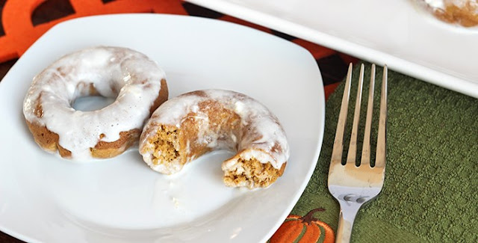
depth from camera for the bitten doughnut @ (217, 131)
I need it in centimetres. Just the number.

46.9

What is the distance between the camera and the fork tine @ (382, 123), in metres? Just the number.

0.477

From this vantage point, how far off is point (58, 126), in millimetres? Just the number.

463

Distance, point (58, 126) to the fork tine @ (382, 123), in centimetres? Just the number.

15.4

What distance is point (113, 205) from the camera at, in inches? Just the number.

17.9

